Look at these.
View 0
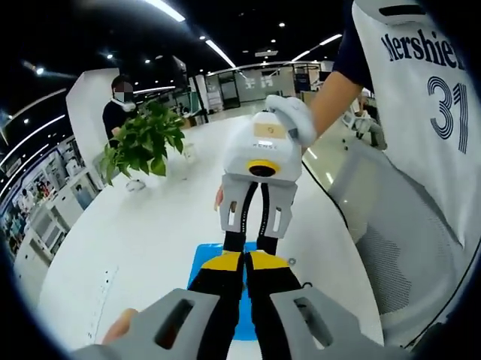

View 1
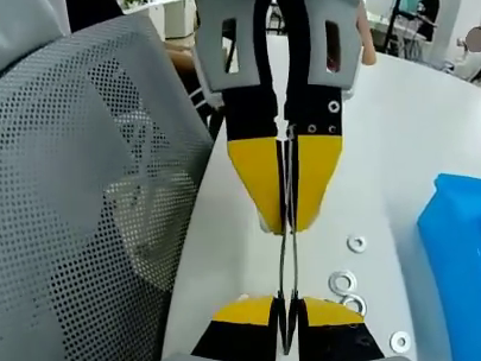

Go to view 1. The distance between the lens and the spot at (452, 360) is 0.092 metres.
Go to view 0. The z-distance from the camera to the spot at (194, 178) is 0.605 metres.
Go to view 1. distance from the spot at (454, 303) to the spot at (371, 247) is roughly 0.082 metres
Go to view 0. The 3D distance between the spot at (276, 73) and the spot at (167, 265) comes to 6.411 metres.
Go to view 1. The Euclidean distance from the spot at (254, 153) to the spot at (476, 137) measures 0.462 metres.
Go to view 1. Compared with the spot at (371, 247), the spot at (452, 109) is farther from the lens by 0.198 metres.
